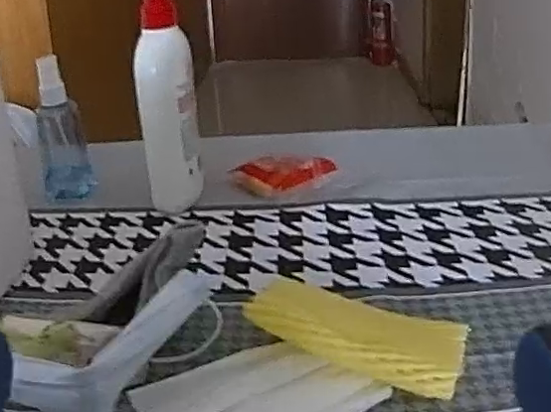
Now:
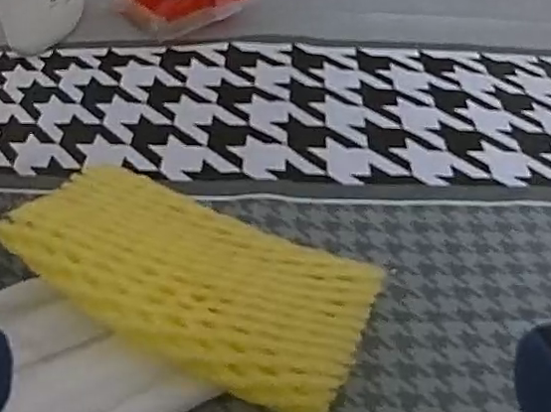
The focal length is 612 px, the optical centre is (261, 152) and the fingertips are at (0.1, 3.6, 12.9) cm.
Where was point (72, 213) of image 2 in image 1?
[282, 303]
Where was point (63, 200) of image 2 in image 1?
[271, 297]
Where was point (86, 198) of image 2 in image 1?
[285, 296]
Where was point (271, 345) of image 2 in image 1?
[418, 366]
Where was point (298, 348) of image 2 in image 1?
[433, 362]
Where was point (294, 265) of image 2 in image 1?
[417, 325]
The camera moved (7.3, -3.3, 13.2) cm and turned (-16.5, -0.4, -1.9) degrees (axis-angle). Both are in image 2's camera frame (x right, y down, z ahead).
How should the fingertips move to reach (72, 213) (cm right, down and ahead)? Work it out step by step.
Match in image 1: (282, 303)
Lens distortion: small
With the camera's turn undone = (282, 303) rotated by (16.5, 0.4, 1.9) degrees = (284, 124)
Parallax in x = 284 − 72 = 212 px
Pixels from centre = 284 − 261 = 23 px
Depth = (focal length × move right − pixels from centre × move ahead) ÷ parallax = (612 × 7.3 − 23 × 13.2) ÷ 212 = (4467.6 − 303.6) ÷ 212 = 4164 ÷ 212 = 19.6 cm
Right of the camera ≈ -6.3 cm
Down from the camera ≈ 2.1 cm
From the fingertips = (right, down, depth) − fingertips = (-6.3, 2.1, 19.6) − (0.1, 3.6, 12.9) = (-6.4, -1.5, 6.7) cm
If I closed now, would that point be between the fingertips? no
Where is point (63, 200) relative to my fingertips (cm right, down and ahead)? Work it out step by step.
Match in image 1: (271, 297)
Lens distortion: small
With the camera's turn undone = (271, 297) rotated by (16.5, 0.4, 1.9) degrees = (273, 118)
Parallax in x = 273 − 63 = 210 px
Pixels from centre = 273 − 261 = 12 px
Depth = (focal length × move right − pixels from centre × move ahead) ÷ parallax = (612 × 7.3 − 12 × 13.2) ÷ 210 = (4467.6 − 158.4) ÷ 210 = 4309.2 ÷ 210 = 20.5 cm
Right of the camera ≈ -6.9 cm
Down from the camera ≈ 1.7 cm
From the fingertips = (right, down, depth) − fingertips = (-6.9, 1.7, 20.5) − (0.1, 3.6, 12.9) = (-7.0, -1.9, 7.6) cm
If I closed now, would that point be between the fingertips? no
